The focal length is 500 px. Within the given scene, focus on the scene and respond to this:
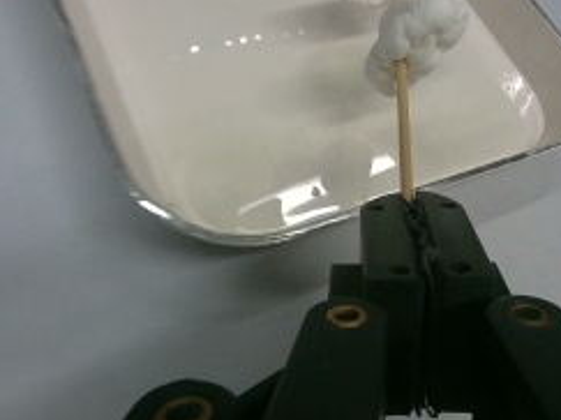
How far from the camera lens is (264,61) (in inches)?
6.33

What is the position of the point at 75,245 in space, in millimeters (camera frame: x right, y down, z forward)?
(-47, 9, 127)

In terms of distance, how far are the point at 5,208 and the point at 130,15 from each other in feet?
0.230

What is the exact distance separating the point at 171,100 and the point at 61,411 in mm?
83

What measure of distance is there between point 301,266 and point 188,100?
5.9cm

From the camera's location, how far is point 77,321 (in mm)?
118

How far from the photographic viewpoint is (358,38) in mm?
172

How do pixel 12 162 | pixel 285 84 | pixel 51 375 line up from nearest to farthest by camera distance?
pixel 51 375, pixel 12 162, pixel 285 84

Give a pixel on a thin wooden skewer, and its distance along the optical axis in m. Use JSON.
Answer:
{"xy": [402, 130], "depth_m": 0.128}

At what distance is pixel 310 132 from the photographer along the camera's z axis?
5.90 inches

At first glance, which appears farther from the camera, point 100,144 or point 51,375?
point 100,144

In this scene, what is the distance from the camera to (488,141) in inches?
6.21

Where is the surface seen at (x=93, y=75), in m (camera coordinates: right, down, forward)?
(-0.045, -0.033, 0.132)

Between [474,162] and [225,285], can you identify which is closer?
[225,285]

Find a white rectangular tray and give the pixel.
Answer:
(220, 220)

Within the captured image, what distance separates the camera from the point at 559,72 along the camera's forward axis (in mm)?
162

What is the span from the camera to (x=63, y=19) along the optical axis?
0.137 metres

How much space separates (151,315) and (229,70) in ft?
0.253

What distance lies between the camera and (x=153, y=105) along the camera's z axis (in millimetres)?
147
